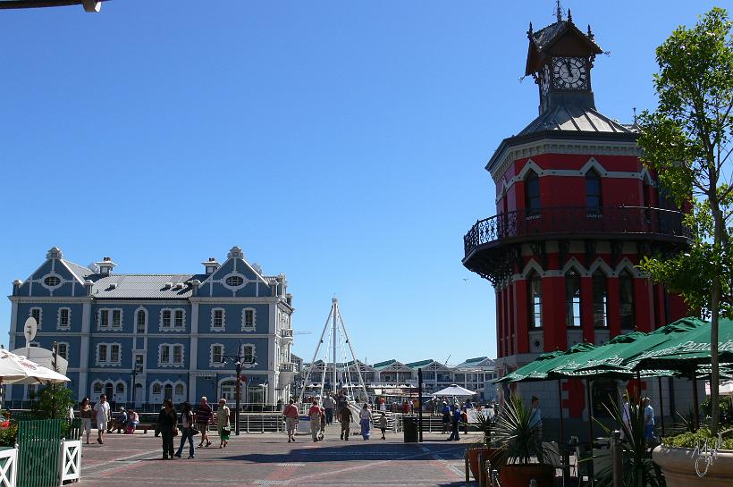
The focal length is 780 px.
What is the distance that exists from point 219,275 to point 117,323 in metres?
9.41

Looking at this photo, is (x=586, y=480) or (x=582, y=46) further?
(x=582, y=46)

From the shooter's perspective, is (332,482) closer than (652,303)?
Yes

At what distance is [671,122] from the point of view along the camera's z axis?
32.6ft

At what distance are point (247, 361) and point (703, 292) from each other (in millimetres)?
54547

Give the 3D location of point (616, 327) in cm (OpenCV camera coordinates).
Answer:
(903, 304, 2822)

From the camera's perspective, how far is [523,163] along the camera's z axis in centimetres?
2941

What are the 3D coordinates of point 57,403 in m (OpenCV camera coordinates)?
(-7.57, 3.92, 19.14)

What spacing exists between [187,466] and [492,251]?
14.8m

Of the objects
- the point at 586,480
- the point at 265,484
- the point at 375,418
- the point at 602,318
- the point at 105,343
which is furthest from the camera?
the point at 105,343

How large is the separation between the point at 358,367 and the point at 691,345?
51579mm

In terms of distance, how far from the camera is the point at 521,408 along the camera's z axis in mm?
12633

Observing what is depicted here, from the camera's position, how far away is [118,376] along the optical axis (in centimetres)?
6375

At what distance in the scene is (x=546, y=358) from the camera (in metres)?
20.0

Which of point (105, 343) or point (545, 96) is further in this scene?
point (105, 343)

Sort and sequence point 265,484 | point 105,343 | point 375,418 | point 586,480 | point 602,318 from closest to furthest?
point 586,480, point 265,484, point 602,318, point 375,418, point 105,343

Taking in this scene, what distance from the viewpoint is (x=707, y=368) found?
49.5 ft

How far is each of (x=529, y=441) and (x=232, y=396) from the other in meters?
51.6

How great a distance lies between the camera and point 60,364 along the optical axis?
24125 mm

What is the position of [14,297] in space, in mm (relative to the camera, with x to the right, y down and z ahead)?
(-29038, 4428, 64438)

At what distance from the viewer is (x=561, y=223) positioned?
27938mm

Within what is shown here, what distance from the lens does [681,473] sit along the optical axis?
7516mm

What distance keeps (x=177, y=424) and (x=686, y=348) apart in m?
17.9
